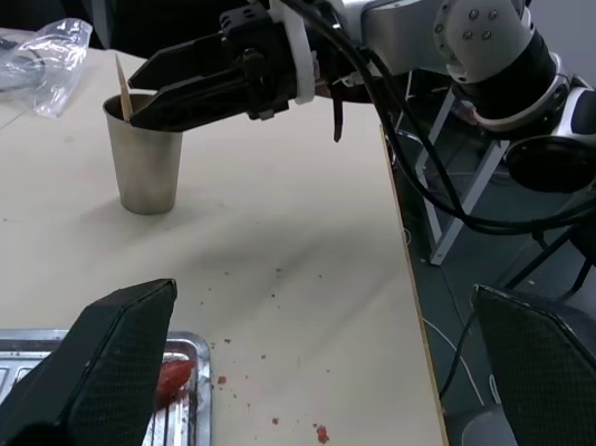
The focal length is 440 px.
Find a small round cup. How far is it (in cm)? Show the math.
Pixel: (146, 166)
Edge pixels: (112, 160), (180, 148)
Span in pixels = √((180 − 112)² + (160 − 148)²) = 69 px
True span ≈ 5.5 cm
Distance from the camera = focal length × true span ÷ span in pixels = 440 × 5.5 ÷ 69 = 35.1 cm
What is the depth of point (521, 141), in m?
0.311
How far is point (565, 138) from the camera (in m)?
0.292
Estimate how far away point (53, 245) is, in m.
0.319
